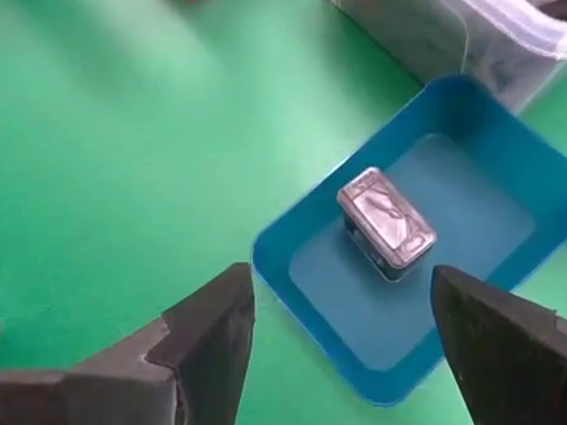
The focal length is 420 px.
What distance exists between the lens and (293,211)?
0.272 m

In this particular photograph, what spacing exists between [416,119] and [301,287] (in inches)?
5.84

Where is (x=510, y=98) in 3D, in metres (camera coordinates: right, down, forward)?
(0.149, -0.075, 0.268)

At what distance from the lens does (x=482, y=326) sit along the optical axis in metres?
0.078

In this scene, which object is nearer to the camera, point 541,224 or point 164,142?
point 541,224

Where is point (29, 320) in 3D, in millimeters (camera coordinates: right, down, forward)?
(-208, 88, 356)

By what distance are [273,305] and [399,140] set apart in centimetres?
15.4

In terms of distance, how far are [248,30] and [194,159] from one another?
0.133 meters

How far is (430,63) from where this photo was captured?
30.0cm

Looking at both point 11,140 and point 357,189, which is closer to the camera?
point 357,189

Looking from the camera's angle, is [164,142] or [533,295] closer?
[533,295]

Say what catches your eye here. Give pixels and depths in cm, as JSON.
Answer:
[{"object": "metal tin", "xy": [387, 219], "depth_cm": 23.4}, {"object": "blue tray", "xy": [508, 219], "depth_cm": 30.0}]

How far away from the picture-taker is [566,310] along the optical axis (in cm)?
27.8

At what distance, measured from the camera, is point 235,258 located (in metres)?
0.336

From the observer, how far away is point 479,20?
0.219 m

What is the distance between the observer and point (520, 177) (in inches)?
11.30

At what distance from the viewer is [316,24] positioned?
0.378 metres

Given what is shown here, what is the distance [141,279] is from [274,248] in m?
0.125
